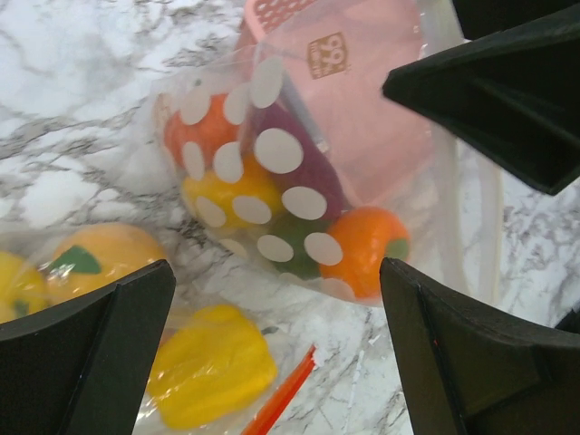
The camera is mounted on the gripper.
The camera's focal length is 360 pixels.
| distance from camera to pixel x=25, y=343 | 7 cm |
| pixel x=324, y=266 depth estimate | 26 cm |
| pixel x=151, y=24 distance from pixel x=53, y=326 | 35 cm |
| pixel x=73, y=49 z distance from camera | 31 cm |
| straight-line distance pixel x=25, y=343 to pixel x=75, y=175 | 28 cm |
